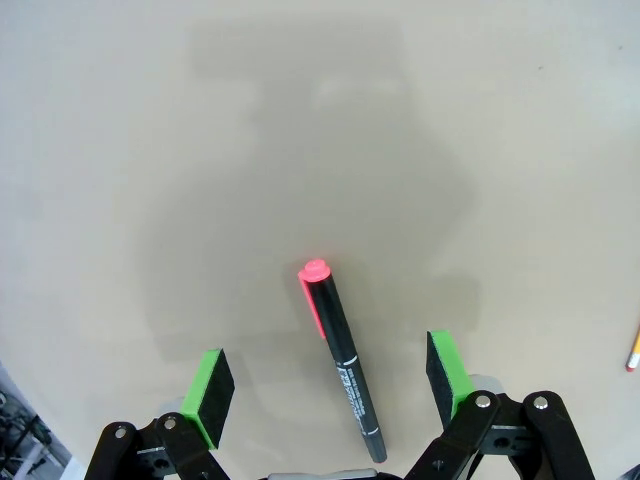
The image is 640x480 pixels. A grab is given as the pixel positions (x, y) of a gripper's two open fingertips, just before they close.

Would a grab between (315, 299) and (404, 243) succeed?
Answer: No

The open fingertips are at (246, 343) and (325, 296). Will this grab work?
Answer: No

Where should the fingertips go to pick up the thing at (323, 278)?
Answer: [[323, 388], [388, 373]]

